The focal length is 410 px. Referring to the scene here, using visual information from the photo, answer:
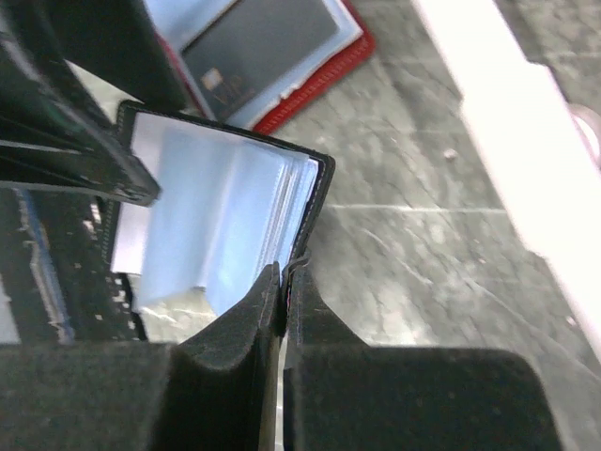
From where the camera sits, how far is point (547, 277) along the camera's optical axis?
0.194 metres

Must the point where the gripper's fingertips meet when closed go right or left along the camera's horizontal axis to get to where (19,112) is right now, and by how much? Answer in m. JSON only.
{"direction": "left", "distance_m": 0.095}

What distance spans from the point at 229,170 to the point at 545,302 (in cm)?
17.2

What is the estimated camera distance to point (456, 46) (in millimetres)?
151

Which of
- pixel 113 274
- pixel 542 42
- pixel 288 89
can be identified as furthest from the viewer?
pixel 113 274

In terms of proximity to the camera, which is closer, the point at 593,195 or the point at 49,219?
the point at 593,195

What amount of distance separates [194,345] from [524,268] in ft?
0.584

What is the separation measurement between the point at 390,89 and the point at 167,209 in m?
0.137

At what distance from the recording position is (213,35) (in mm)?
235

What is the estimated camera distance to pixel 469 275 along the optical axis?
20.7cm

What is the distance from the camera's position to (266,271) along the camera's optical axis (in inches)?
5.35

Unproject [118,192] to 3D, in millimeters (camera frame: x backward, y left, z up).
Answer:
(-178, 79, 15)

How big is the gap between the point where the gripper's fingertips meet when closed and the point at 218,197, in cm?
9.3

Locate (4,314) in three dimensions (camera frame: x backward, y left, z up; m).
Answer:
(-0.330, 0.241, -0.072)

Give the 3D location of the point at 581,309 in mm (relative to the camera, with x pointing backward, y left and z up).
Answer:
(-148, -104, -31)

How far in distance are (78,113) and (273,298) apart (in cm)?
9.6

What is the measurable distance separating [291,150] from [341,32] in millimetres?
73

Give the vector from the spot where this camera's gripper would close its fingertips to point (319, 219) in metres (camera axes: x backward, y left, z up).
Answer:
(-0.083, -0.015, 0.021)

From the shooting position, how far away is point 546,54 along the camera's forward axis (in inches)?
7.32

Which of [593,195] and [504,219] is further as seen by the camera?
[504,219]

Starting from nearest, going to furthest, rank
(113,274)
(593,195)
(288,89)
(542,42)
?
(593,195) < (542,42) < (288,89) < (113,274)

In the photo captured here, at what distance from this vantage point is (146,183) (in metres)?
0.176

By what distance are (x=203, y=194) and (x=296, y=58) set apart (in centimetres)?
8.9

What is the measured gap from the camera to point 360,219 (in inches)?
8.82

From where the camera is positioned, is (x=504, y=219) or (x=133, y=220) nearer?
(x=504, y=219)

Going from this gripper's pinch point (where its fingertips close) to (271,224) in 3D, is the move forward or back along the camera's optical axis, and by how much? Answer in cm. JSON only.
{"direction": "forward", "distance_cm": 4.0}

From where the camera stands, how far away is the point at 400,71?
0.209 metres
